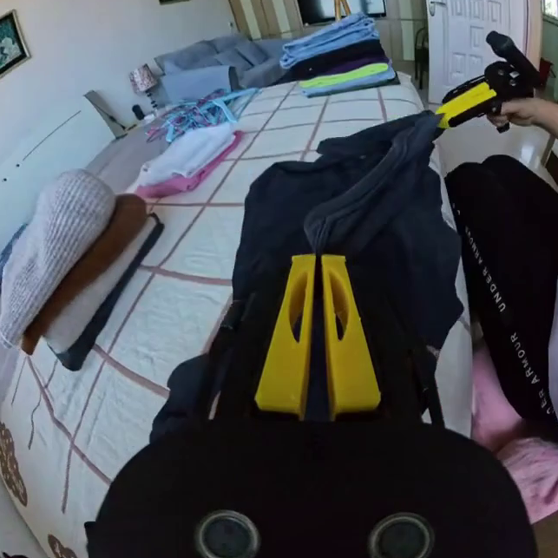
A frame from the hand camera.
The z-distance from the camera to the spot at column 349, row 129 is 609 mm.
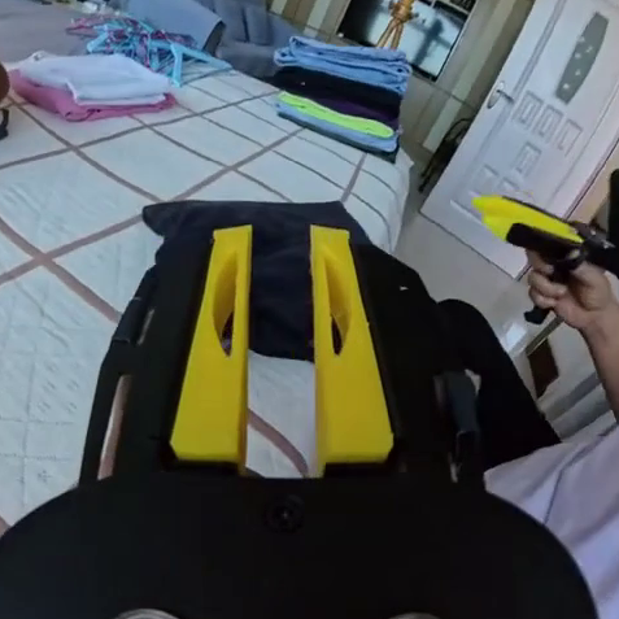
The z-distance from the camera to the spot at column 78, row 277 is 340 mm.
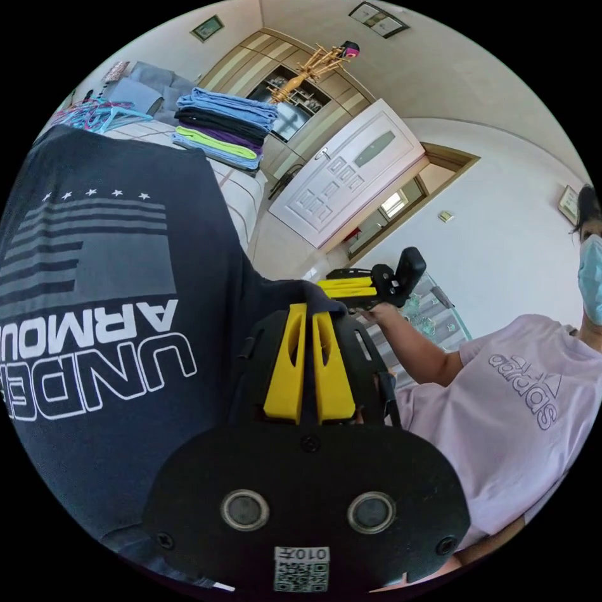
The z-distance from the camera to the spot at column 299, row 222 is 2568 mm.
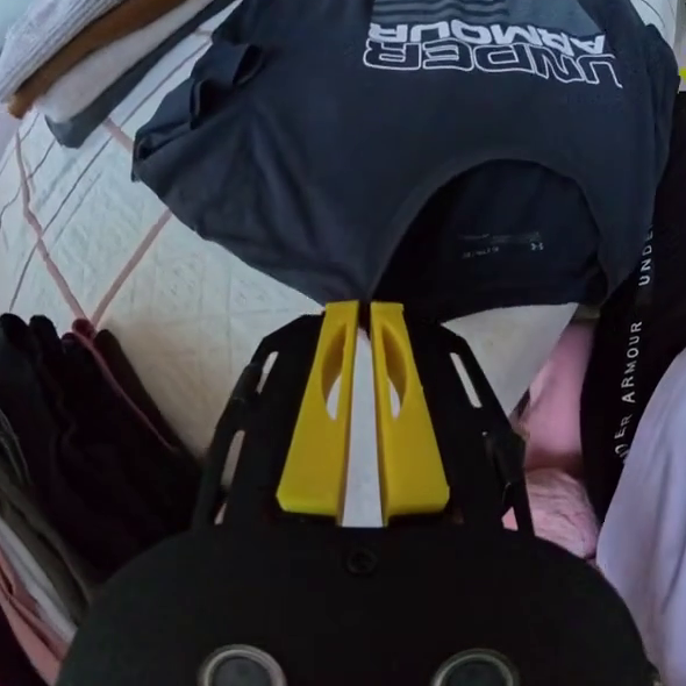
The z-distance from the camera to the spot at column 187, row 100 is 277 mm.
